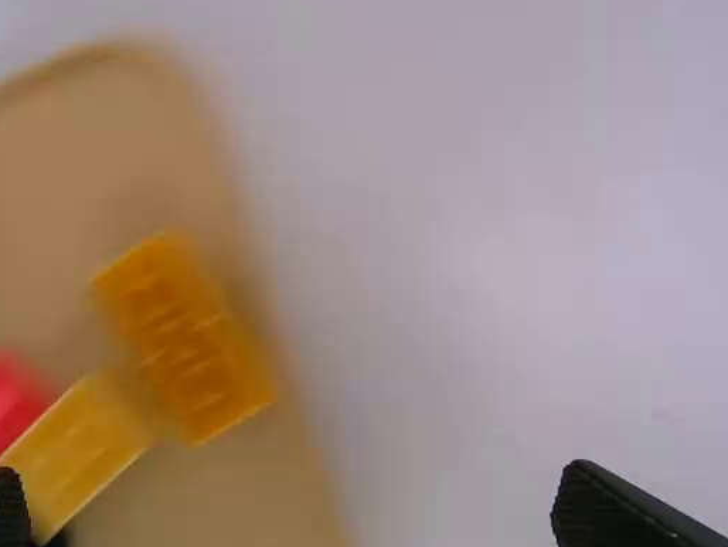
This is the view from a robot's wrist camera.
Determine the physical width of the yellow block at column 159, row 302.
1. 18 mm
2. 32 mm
2
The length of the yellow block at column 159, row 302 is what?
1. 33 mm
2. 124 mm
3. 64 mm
3
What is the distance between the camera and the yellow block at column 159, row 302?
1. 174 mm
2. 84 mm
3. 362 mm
1
